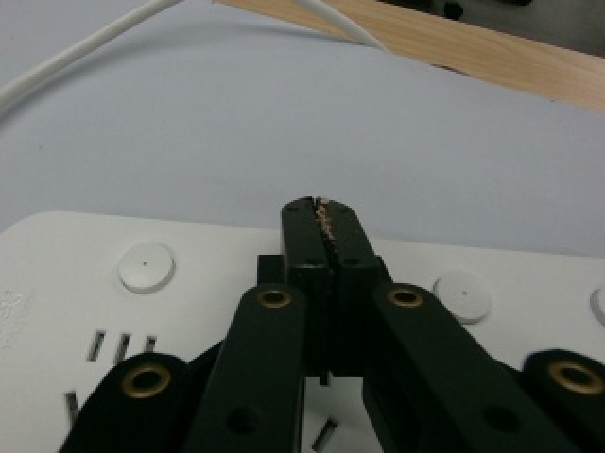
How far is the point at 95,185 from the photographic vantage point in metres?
0.166

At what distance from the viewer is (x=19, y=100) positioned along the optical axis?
19.2 centimetres

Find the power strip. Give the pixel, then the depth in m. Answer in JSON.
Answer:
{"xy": [21, 312], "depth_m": 0.100}

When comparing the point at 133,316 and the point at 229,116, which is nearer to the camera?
the point at 133,316

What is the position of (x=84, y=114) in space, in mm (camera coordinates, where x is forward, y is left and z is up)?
(190, 105, 54)

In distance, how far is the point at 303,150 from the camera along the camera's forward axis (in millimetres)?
186

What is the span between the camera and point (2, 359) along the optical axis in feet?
0.306

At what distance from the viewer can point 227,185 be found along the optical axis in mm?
171

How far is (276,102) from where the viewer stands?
0.204 metres

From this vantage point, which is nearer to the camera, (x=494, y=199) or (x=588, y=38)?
(x=494, y=199)

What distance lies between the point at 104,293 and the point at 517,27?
6.058 ft

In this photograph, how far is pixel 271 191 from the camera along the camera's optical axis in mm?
171

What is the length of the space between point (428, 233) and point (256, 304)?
111 millimetres

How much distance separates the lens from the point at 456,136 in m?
0.197

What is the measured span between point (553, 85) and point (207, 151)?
0.220 meters

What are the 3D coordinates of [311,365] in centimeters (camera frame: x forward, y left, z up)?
(7.9, -0.1, -2.7)

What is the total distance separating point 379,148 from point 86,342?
0.143 m

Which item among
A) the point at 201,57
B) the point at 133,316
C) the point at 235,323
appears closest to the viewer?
the point at 235,323
